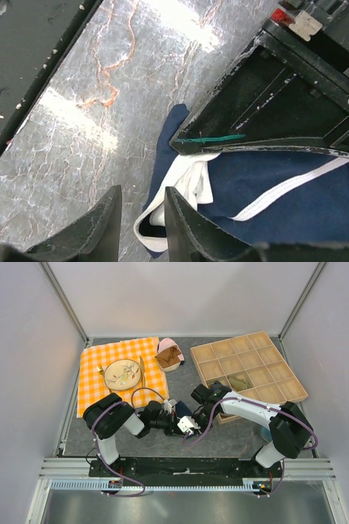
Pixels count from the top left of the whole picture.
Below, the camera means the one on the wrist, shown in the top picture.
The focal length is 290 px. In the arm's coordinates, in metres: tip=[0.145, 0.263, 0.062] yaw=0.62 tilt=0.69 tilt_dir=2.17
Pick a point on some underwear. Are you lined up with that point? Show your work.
Underwear: at (296, 194)
Where the gripper would land if lowered vertically: (142, 171)
Gap right in the picture ≈ 0.104 m
Gap up in the picture ≈ -0.014 m
Picture right, in the arm's axes = (cos(yaw), sin(yaw)) = (cos(0.62), sin(0.62)) = (0.814, 0.581)
Picture up, in the arm's axes = (-sin(yaw), cos(yaw)) = (-0.581, 0.814)
Move = gap right × picture right + gap up × picture up = 0.104 × (0.814, 0.581) + (-0.014) × (-0.581, 0.814) = (0.093, 0.049) m
New position = tip + move = (0.145, 0.263) + (0.093, 0.049) = (0.238, 0.312) m
Length of the move = √(0.093² + 0.049²) = 0.105 m
Lined up (within 0.02 m)? 0.105 ≥ 0.02, so no
